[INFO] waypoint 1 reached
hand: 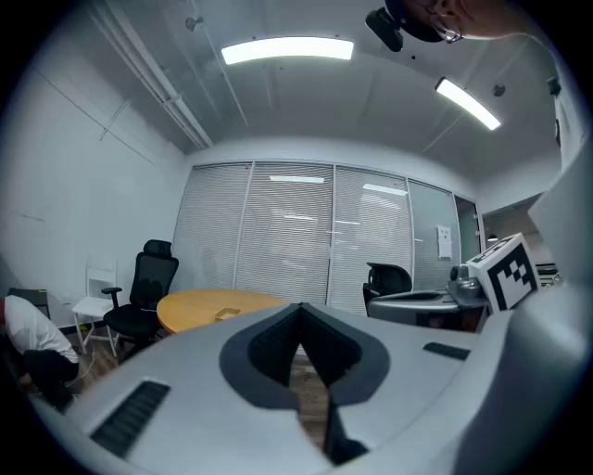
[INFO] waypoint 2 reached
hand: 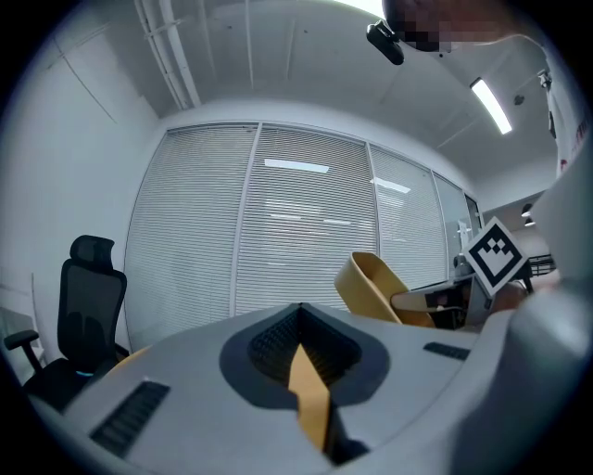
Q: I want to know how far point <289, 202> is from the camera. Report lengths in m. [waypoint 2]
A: around 0.93 m
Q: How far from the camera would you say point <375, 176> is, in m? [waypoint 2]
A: around 1.07 m
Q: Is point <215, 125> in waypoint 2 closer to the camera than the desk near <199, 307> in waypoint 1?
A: nope
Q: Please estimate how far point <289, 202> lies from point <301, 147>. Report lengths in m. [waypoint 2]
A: around 0.52 m
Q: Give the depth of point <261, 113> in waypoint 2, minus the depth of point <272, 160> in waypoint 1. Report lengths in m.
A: -0.56 m
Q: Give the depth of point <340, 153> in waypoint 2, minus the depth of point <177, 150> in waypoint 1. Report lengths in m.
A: -0.40 m
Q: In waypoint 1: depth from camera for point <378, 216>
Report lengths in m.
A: around 1.47 m
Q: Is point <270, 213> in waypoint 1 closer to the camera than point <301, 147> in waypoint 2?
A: nope
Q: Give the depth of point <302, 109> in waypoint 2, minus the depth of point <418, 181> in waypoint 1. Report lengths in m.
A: -0.41 m
